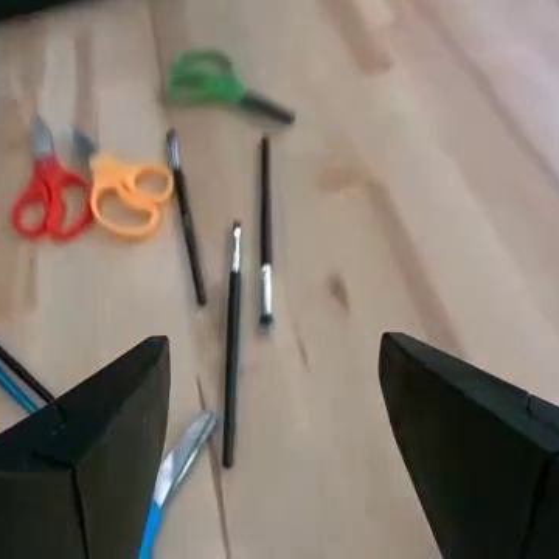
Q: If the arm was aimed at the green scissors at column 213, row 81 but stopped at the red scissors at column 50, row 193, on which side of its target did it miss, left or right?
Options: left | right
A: left
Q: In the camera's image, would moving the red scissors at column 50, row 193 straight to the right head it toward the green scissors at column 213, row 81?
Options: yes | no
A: yes
